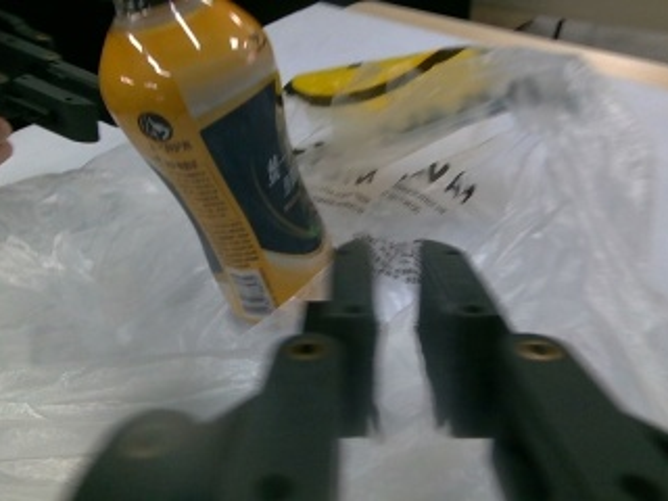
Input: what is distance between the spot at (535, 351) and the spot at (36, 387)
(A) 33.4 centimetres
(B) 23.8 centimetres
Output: B
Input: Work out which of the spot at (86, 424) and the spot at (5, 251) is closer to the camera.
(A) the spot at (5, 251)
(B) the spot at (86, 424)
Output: B
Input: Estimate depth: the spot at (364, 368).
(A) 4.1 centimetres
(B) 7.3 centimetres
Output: B
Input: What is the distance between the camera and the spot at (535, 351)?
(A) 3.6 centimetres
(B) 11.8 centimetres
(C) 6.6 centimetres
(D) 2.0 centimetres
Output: C
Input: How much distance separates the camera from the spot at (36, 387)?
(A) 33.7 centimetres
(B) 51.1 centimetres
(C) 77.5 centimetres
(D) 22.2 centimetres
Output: D
